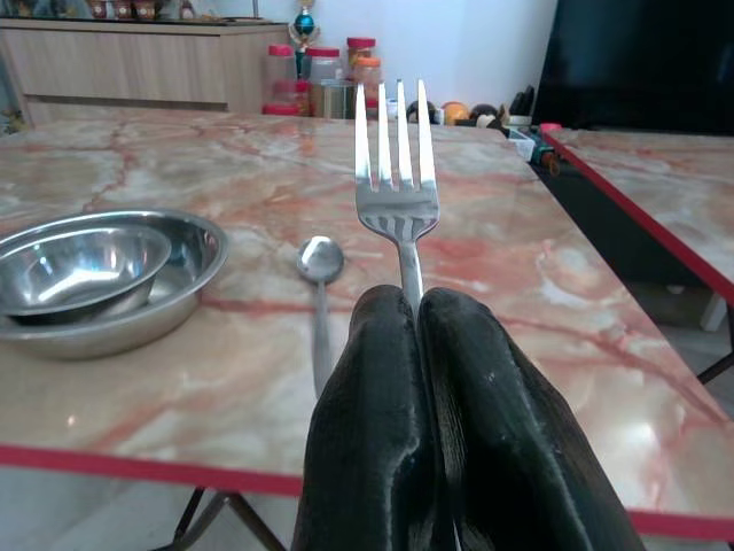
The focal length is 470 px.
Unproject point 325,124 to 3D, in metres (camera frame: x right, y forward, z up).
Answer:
(-0.087, 0.938, 0.303)

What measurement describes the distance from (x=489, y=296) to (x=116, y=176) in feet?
1.657

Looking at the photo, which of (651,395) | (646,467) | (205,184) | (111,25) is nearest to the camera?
(646,467)

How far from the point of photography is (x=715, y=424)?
26.8 cm

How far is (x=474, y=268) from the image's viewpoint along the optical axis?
1.379ft

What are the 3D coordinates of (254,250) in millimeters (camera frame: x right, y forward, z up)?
(-106, 430, 22)

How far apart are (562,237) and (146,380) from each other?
1.366 ft

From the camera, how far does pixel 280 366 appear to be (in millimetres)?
295

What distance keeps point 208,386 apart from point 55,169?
0.512 meters

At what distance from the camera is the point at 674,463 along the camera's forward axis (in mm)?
243

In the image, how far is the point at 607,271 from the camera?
0.429 m

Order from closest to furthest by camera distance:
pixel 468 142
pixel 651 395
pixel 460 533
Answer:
pixel 460 533
pixel 651 395
pixel 468 142

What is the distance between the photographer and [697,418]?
0.893 ft

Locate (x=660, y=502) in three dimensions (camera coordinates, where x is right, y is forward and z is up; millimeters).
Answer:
(140, 223, -109)

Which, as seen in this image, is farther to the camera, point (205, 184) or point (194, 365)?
point (205, 184)

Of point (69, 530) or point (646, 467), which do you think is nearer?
point (646, 467)

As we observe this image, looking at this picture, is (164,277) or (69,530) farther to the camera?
(69,530)

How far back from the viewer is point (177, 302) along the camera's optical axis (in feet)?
0.912

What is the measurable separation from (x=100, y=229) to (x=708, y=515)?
16.31 inches

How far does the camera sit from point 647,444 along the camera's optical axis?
252mm

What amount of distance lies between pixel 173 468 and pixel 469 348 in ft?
0.696

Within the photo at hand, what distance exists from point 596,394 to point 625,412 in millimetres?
18

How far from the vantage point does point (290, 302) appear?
36.1cm
